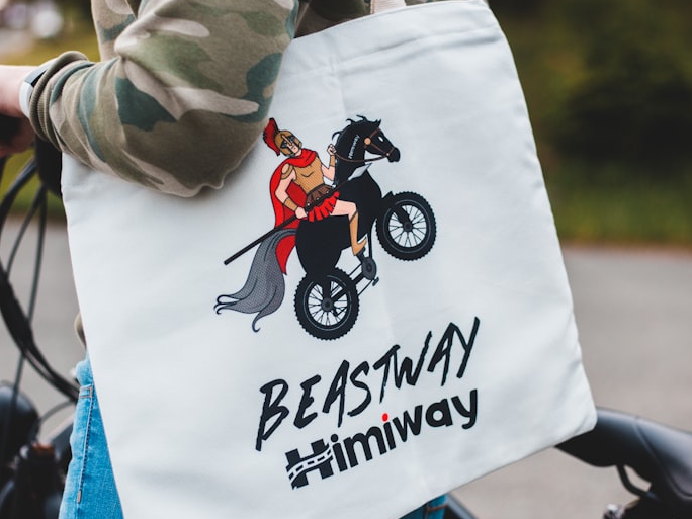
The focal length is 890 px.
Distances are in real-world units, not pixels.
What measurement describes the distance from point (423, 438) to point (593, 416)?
0.86 feet

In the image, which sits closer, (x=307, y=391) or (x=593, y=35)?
(x=307, y=391)

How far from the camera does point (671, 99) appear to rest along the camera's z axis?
785cm

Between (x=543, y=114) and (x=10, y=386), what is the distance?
7.74 meters

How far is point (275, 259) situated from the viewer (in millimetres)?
980

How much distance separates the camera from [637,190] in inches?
295

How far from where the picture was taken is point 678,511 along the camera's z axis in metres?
1.29

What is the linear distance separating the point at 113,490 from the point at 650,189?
23.3 feet

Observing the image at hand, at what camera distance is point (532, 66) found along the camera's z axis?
35.3 ft

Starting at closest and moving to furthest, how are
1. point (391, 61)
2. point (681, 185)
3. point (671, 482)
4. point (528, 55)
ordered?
point (391, 61)
point (671, 482)
point (681, 185)
point (528, 55)

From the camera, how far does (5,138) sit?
47.5 inches

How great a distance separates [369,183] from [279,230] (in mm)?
119

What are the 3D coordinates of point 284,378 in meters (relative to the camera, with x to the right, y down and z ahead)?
(-0.07, 0.13, 0.99)

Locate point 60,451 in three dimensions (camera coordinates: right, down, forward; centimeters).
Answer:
(-46, 31, 143)

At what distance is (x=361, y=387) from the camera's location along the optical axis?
1021 mm

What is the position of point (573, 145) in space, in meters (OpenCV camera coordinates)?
(2.07, -1.04, 8.11)

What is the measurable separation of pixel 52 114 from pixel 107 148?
111mm

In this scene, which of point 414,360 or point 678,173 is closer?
point 414,360

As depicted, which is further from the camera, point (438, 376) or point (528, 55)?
point (528, 55)

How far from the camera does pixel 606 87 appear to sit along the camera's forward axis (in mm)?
7860

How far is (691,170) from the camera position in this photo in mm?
7797

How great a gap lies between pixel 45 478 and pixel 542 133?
7.92 meters

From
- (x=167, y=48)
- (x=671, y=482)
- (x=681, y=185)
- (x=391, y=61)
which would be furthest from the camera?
(x=681, y=185)
